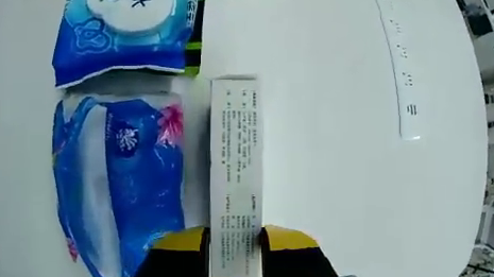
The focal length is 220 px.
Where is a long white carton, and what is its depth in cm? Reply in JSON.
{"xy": [235, 113], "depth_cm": 11.6}
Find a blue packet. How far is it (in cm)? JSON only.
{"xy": [117, 149], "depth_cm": 10.9}
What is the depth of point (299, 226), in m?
0.19
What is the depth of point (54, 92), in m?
0.15
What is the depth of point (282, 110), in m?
0.20
